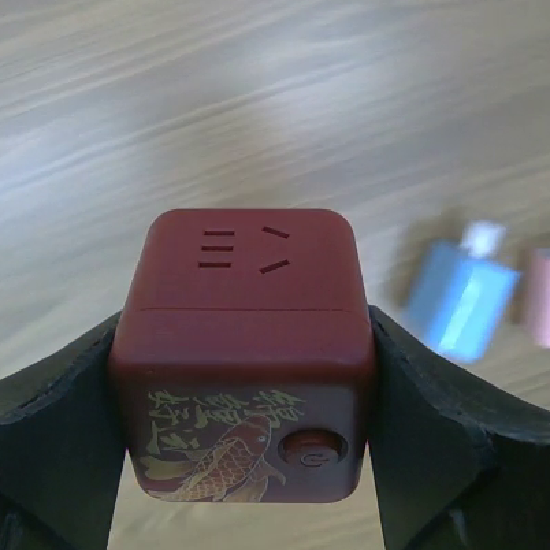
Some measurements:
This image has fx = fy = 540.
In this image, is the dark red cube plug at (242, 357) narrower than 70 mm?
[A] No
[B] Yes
[B]
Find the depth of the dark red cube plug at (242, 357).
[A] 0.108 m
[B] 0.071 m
[A]
